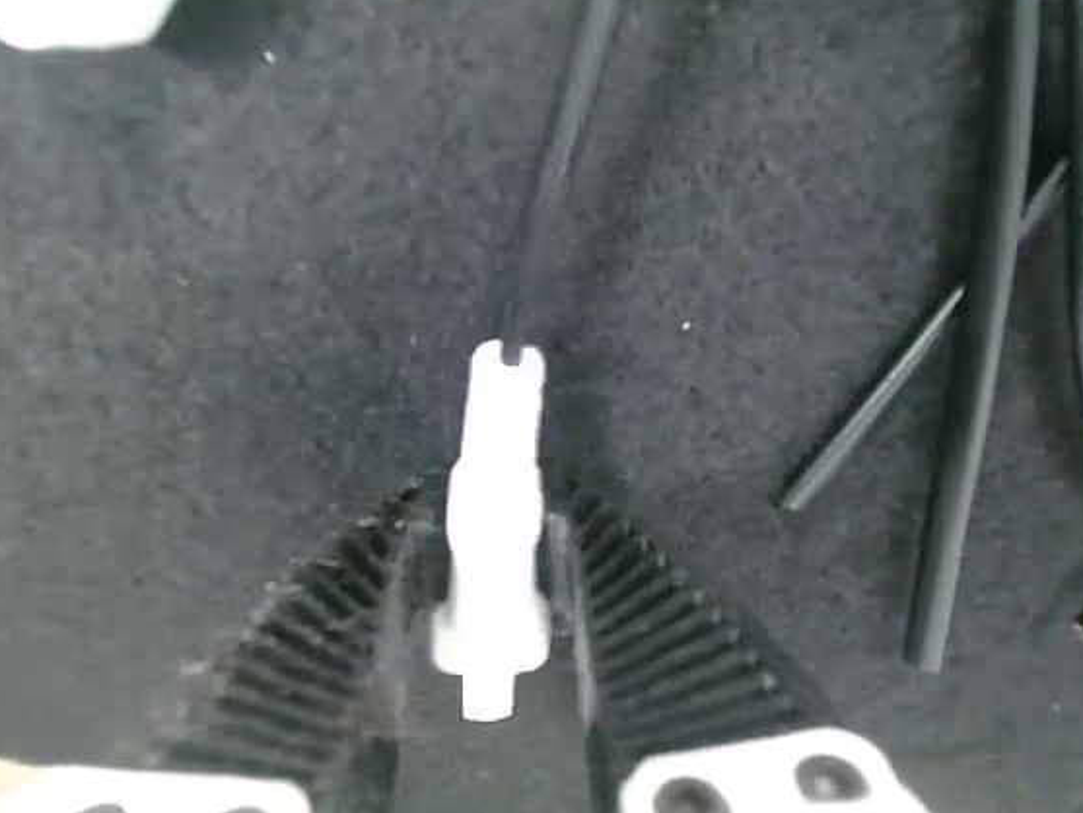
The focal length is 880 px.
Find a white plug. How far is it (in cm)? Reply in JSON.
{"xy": [492, 627], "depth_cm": 11.3}
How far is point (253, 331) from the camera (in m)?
0.109
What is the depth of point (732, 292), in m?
0.108
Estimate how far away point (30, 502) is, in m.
0.119
